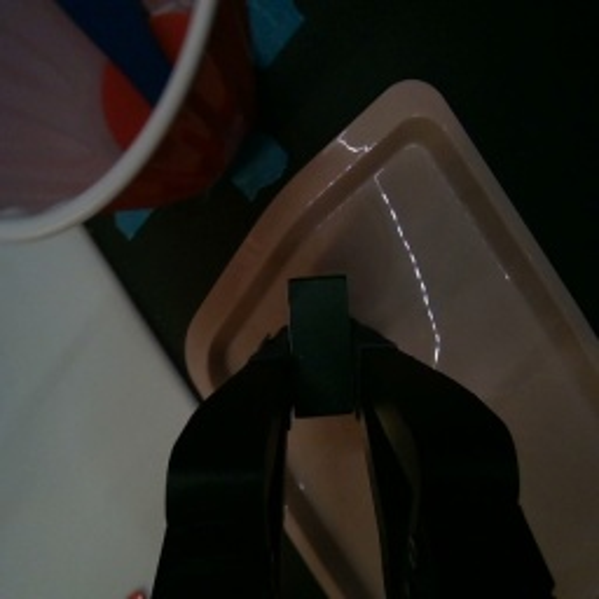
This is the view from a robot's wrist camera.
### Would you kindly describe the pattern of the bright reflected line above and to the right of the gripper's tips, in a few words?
A broken, dotted line

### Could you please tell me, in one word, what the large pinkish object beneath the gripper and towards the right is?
Tray

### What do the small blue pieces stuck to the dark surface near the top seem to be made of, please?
They seem to be made of adhesive tape.

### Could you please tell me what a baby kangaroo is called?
A joey

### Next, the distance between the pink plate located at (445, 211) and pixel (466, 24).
about 6.5 cm

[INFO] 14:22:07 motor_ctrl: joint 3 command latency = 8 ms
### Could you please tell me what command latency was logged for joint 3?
The logged command latency for joint 3 was 8 ms.

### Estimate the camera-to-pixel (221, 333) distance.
about 17.7 cm

